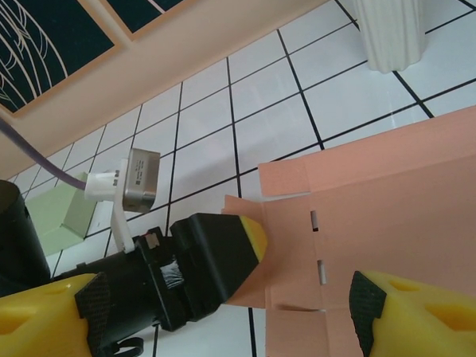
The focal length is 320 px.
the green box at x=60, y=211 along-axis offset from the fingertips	31.2 centimetres
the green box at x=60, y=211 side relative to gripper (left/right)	left
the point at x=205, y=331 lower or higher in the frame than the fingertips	lower
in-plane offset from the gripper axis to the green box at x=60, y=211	23.6 centimetres left / 18.0 centimetres down
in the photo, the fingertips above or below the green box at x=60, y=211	below
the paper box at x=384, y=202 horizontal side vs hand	right
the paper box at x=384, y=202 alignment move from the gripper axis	13.4 centimetres right / 6.6 centimetres down
